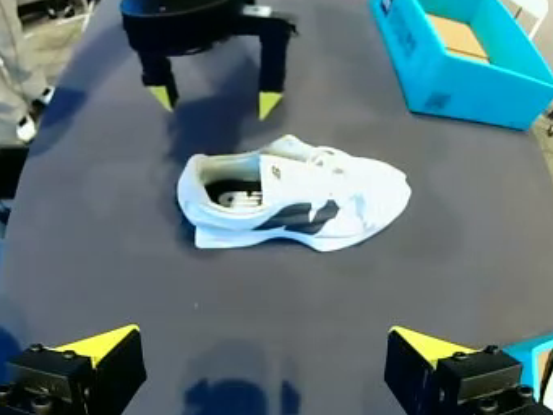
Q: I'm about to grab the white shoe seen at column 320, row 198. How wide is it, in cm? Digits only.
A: 11.9
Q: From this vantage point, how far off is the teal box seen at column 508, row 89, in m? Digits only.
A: 0.460
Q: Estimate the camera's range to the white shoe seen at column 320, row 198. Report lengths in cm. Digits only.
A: 36.2
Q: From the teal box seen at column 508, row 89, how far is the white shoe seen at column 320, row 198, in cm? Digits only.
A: 42.6
